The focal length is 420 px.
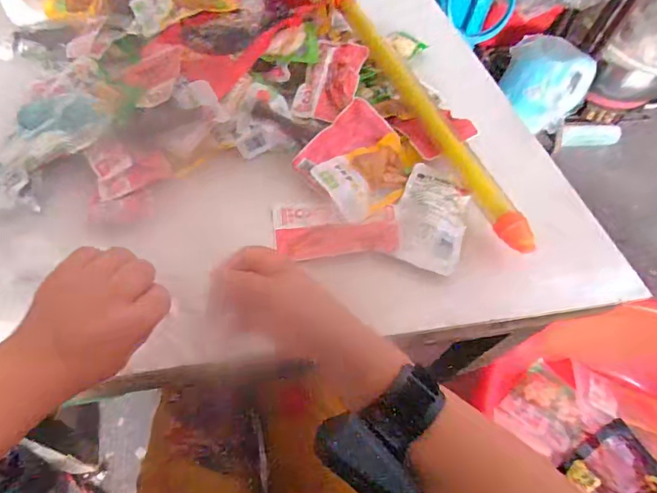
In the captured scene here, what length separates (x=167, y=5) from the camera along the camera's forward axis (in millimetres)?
565

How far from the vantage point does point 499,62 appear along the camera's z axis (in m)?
1.188

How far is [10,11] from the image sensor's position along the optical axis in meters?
0.575

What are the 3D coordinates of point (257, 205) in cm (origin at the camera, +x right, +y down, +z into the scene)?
(-8.1, -4.6, 46.5)

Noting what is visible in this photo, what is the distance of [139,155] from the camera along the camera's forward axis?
0.455 metres

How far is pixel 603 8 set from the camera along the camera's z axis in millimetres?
1069

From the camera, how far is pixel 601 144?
1.321m

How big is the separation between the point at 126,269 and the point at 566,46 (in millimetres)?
1142

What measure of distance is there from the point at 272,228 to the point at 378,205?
0.401 ft

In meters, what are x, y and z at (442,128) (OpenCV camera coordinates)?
(0.136, -0.144, 0.525)

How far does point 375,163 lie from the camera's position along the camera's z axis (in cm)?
50.2

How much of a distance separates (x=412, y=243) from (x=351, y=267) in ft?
0.271

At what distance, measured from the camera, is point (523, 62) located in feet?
3.709

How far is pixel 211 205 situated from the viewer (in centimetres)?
45.5

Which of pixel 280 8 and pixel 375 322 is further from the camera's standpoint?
pixel 280 8

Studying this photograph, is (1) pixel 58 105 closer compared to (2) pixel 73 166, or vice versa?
(2) pixel 73 166

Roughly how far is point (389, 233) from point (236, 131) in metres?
0.215

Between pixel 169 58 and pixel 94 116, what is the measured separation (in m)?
0.117

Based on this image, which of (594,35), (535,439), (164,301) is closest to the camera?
(164,301)

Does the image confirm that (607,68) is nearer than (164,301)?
No

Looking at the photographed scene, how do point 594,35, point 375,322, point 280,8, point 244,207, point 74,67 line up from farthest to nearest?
point 594,35 > point 280,8 > point 74,67 > point 244,207 > point 375,322

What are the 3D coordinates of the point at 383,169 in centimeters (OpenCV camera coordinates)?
(6.3, -9.0, 50.1)

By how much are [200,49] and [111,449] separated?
0.677 meters
